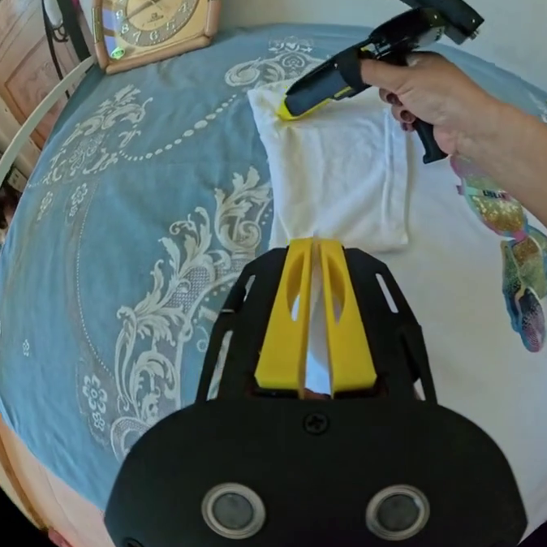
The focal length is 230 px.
**Question:** Pixel (270, 53) closer than 31 inches to the lens?
**Answer:** yes

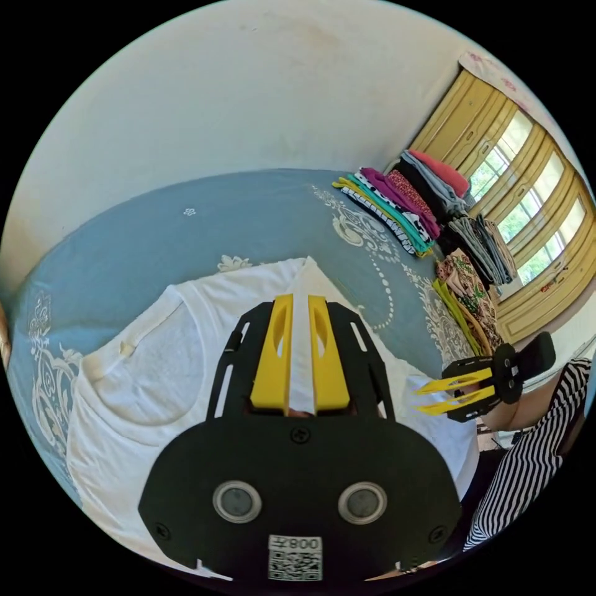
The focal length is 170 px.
**Question:** Pixel (393, 305) closer than 30 inches to the lens?
**Answer:** yes

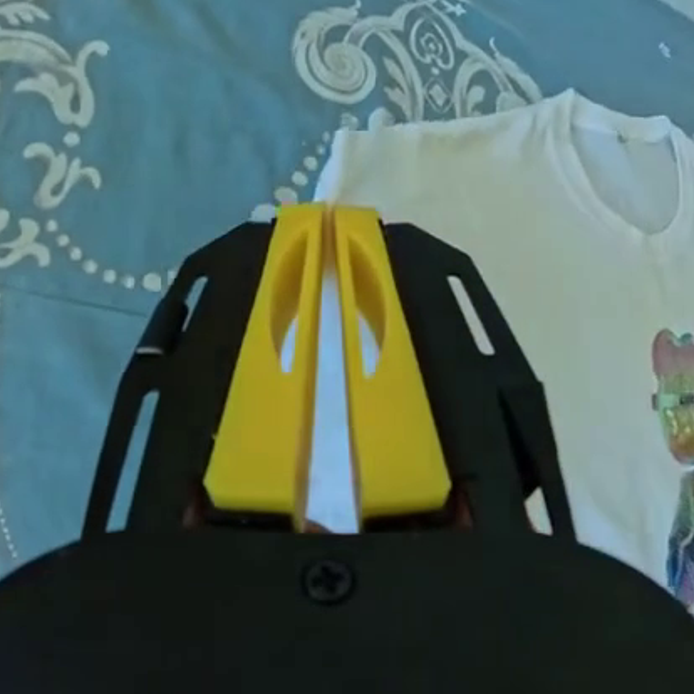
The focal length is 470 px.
**Question:** Pixel (25, 148) closer than 20 inches to the lens?
**Answer:** yes

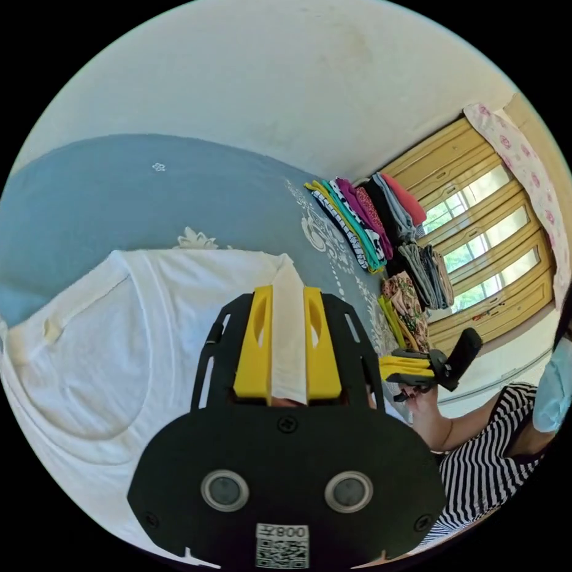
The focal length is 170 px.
**Question:** Pixel (381, 196) closer than 20 inches to the lens?
**Answer:** no

